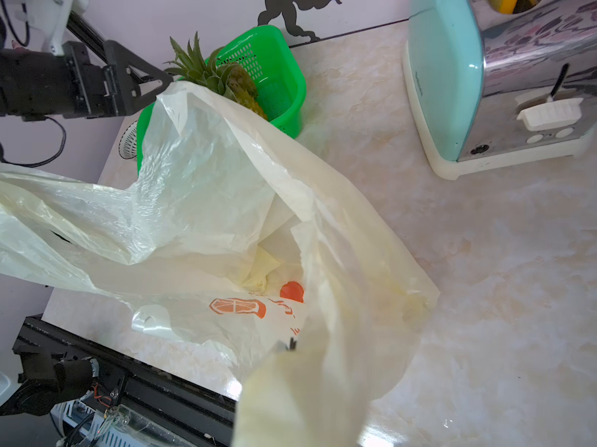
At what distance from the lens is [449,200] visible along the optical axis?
1.287ft

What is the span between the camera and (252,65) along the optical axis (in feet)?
1.846

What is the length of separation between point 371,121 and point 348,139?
5.2cm

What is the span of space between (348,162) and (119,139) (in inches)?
27.69

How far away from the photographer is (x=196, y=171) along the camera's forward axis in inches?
8.59

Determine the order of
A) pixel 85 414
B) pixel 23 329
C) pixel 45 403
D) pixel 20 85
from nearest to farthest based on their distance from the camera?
pixel 20 85 → pixel 45 403 → pixel 85 414 → pixel 23 329

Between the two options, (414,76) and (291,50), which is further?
(291,50)

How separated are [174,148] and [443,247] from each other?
14.55 inches

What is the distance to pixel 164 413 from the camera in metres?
0.438

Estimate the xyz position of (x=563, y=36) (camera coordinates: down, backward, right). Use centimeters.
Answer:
(-15.9, -23.5, 24.1)

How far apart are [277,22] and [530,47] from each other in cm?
53.7

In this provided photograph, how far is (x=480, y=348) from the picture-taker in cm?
33.0

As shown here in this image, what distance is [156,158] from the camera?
21.1 cm

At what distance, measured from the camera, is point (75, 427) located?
0.473 m

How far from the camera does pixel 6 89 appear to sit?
0.673 ft

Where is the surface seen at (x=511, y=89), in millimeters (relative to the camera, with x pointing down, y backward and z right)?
(-129, -266, 220)

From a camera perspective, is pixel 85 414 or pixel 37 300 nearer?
pixel 85 414

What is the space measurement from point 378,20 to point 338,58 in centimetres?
12.1

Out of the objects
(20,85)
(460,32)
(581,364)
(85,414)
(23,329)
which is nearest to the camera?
(20,85)

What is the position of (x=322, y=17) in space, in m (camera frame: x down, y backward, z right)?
(-0.448, -0.572, 0.054)

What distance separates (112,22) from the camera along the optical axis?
25.41 inches

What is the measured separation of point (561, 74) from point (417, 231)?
21.7 cm

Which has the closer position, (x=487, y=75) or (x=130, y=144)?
(x=487, y=75)
